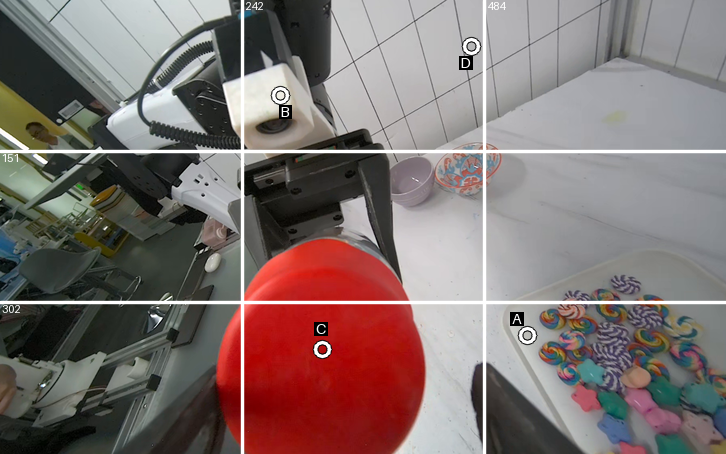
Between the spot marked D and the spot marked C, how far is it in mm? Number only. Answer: 715
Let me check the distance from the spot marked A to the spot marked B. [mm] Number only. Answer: 405
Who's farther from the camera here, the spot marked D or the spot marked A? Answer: spot marked D
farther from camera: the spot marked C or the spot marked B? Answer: spot marked B
